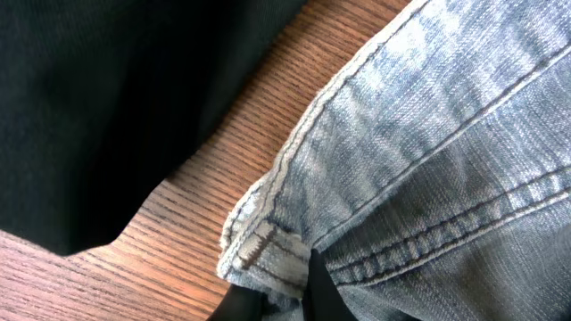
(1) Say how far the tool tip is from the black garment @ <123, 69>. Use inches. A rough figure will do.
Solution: 3 inches.
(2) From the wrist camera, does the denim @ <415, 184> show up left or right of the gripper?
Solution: Right.
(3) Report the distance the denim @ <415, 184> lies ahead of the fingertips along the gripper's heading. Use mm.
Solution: 13 millimetres.
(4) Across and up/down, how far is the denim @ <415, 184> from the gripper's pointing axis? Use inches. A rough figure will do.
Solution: 2 inches right; 1 inch up.
